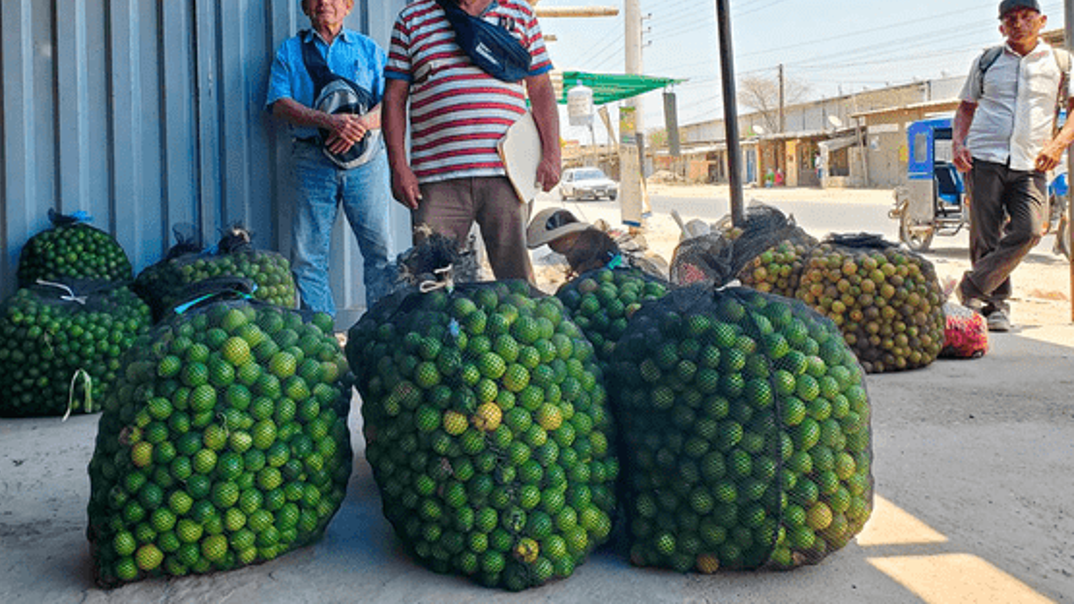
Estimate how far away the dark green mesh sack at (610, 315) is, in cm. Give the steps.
Opposite edges: (665, 280), (596, 356)
Actual size ≈ 29.5 cm
Size in pixels = √((665 − 596)² + (356 − 280)²) = 103 px
Focal length ≈ 810 px
Depth = focal length × actual size / size in pixels = 810 × 29.5 / 103 = 232.0 cm
